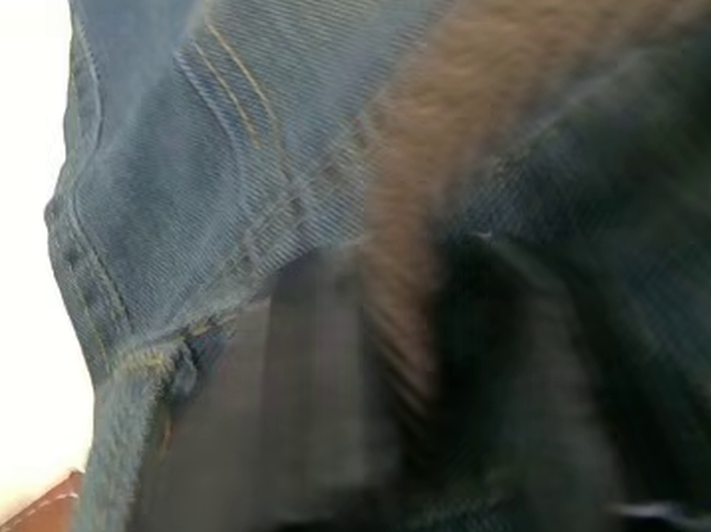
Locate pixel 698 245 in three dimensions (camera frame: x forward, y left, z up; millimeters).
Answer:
(81, -36, 2)

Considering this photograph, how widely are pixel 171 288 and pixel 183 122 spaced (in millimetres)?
36

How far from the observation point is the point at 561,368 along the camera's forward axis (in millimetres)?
70

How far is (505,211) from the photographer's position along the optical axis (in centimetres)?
8.8

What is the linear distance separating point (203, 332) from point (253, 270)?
12 mm

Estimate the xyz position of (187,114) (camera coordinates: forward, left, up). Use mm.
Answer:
(151, 33, 30)

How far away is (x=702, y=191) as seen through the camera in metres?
0.08

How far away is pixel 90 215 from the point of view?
0.17 m

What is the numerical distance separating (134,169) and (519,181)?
3.81 inches

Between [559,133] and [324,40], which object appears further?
[324,40]

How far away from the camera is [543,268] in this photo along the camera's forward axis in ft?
0.26

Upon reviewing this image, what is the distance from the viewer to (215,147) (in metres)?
0.14

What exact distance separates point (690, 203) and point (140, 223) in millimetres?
102

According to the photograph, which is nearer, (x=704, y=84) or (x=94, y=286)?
(x=704, y=84)

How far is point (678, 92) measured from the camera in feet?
0.26

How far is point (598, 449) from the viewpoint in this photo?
0.07 meters

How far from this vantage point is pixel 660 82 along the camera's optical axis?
8.1 cm

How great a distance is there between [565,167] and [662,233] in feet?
0.04

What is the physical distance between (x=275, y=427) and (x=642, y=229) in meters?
0.04

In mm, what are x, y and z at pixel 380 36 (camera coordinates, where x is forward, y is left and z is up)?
(120, -4, 36)
